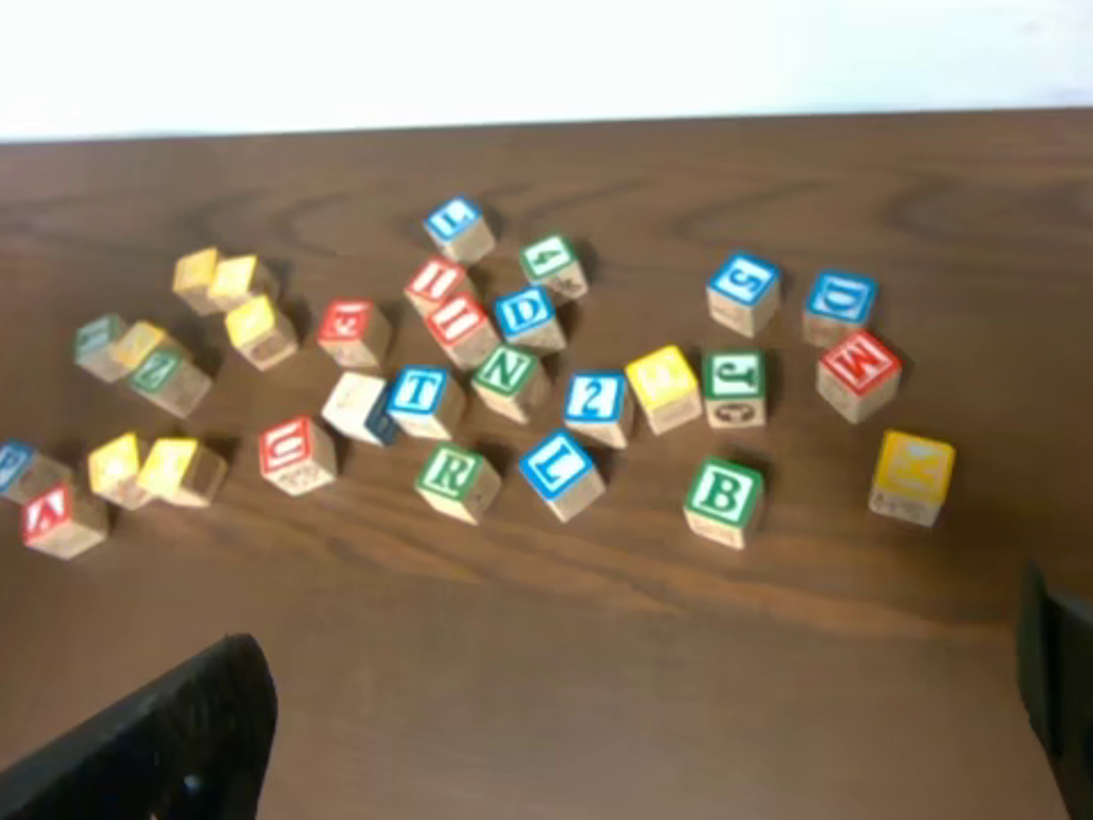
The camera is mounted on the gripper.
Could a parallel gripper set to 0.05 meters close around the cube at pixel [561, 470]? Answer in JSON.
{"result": true}

